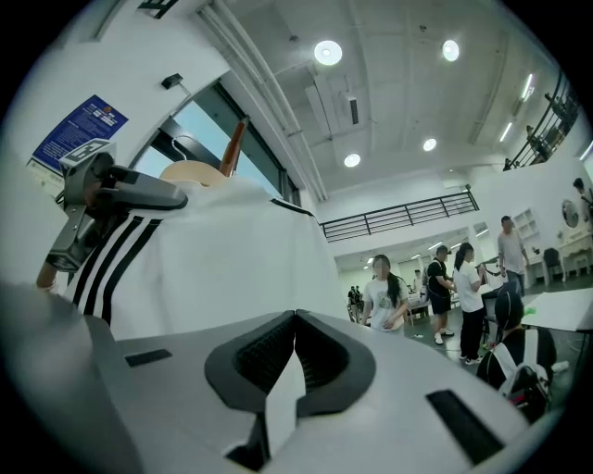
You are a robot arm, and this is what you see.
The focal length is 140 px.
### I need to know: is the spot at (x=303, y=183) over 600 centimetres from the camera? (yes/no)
No.

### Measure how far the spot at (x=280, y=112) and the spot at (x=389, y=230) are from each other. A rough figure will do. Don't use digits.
Four hundred forty-six centimetres.

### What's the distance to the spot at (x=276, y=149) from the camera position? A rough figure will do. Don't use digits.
Two hundred ninety-seven centimetres.

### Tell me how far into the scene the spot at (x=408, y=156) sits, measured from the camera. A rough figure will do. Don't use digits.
Four hundred five centimetres.

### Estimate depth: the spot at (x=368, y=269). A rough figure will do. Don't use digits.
Five hundred seventy-seven centimetres.

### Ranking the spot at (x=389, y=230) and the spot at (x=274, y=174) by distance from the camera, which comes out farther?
The spot at (x=389, y=230).

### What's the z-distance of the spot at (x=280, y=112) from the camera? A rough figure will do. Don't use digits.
Two hundred thirty-three centimetres.

